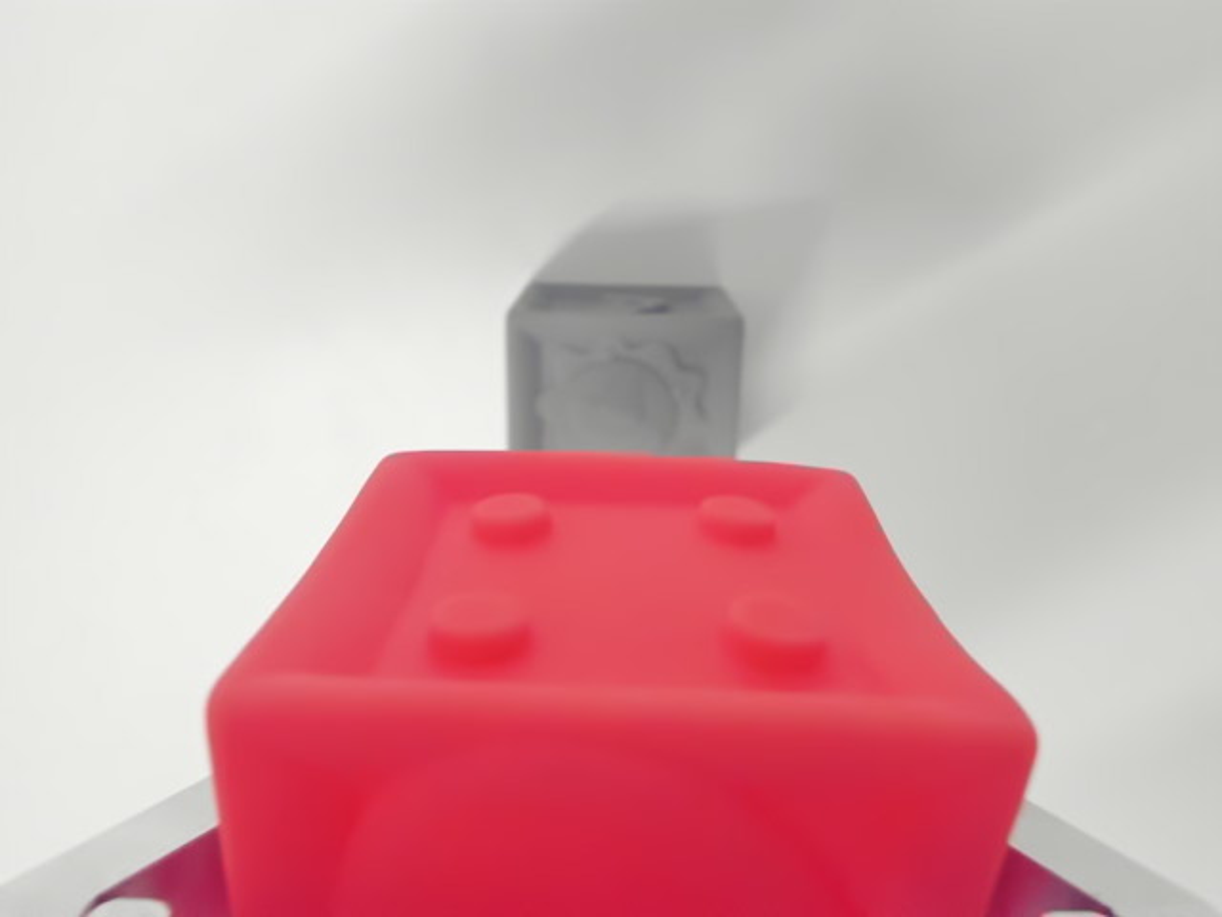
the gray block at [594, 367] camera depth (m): 0.224
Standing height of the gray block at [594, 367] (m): 0.052
